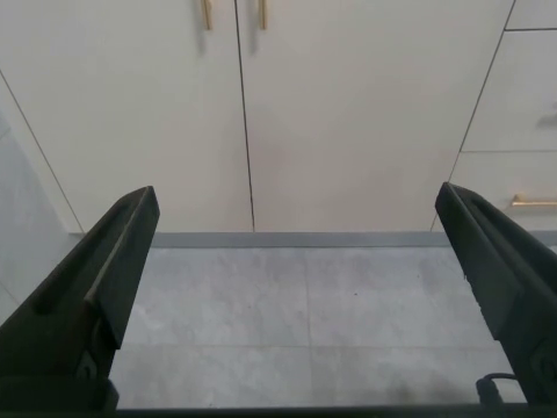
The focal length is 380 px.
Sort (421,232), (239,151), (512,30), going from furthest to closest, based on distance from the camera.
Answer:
1. (421,232)
2. (239,151)
3. (512,30)

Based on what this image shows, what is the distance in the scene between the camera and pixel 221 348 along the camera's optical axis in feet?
2.68

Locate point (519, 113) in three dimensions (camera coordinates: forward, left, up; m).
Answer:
(0.692, -0.437, 0.174)

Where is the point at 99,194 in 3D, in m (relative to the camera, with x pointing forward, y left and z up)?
(0.830, 0.398, 0.032)

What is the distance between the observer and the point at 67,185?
0.81 meters

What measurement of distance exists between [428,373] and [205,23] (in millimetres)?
773

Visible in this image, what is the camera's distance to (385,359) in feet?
2.61

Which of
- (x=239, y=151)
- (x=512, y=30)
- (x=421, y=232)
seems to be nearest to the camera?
(x=512, y=30)

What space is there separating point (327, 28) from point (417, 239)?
61.9cm

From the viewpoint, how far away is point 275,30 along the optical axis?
59.1 centimetres

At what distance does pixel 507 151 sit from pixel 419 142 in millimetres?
180

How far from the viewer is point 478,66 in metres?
0.63

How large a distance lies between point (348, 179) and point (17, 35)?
0.64 metres

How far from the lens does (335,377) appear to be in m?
0.77

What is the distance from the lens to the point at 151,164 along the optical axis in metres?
0.77

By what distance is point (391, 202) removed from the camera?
84.7cm

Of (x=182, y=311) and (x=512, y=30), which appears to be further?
(x=182, y=311)

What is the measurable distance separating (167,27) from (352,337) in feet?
2.31

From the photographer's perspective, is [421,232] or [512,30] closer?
[512,30]

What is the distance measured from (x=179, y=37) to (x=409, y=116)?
1.380 ft

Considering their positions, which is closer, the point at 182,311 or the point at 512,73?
the point at 512,73

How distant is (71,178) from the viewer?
79.9 centimetres

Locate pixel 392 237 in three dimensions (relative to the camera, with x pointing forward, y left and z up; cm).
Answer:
(99.7, -29.8, -7.5)
